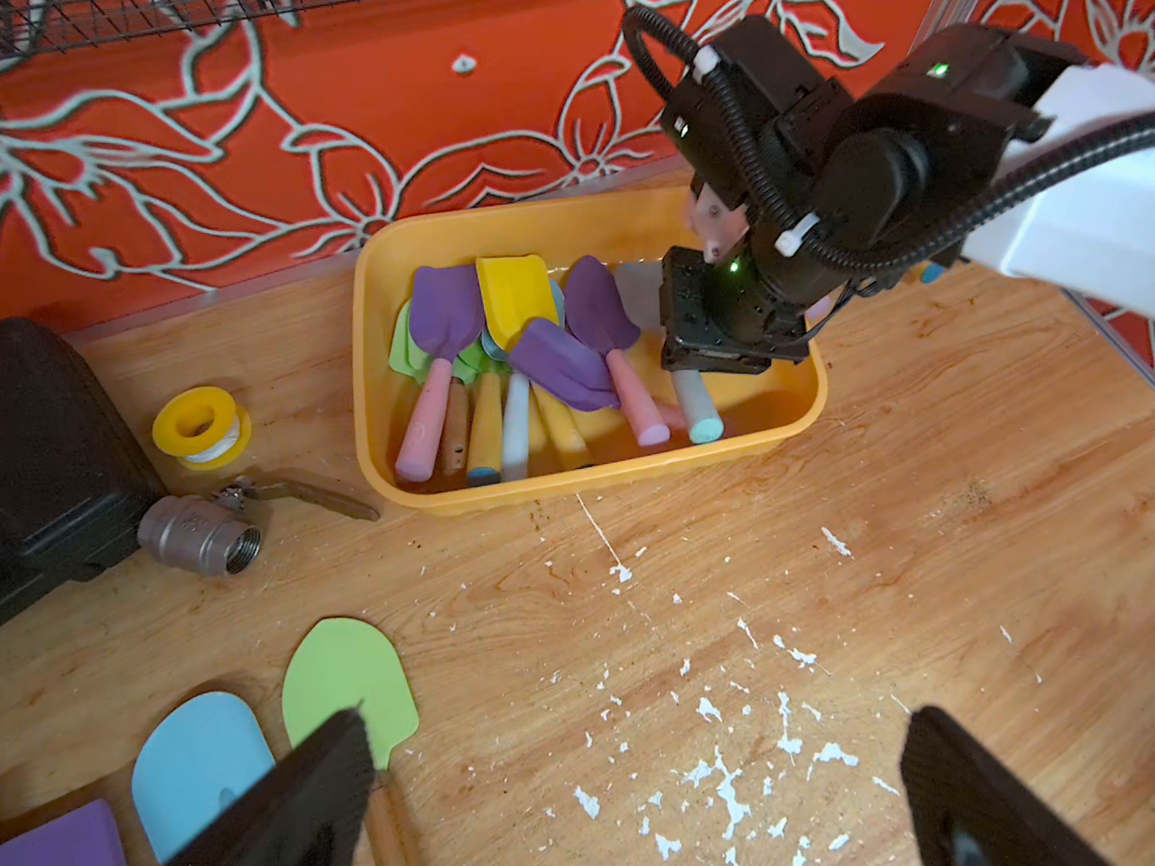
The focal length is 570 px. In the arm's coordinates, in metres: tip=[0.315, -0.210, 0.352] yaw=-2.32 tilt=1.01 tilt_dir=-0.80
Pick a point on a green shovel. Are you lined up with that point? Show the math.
Green shovel: pixel (344, 680)
Going straight down, the gripper lands at: (591, 767)
Gap right in the image ≈ -0.169 m
Gap up in the image ≈ 0.048 m
Image right, in the arm's axes = (cos(yaw), sin(yaw)) = (cos(-2.32), sin(-2.32)) = (-0.681, -0.732)
Image up, in the arm's axes = (-sin(yaw), cos(yaw)) = (0.732, -0.681)
Move = gap right * image right + gap up * image up = -0.169 * (-0.681, -0.732) + 0.048 * (0.732, -0.681) = (0.150, 0.091) m
Target = tip + move = (0.315, -0.210) + (0.150, 0.091) = (0.465, -0.119) m
Length of the move = sqrt(0.150^2 + 0.091^2) = 0.175 m
Lined up (within 0.02 m)? 0.175 >= 0.02, so no
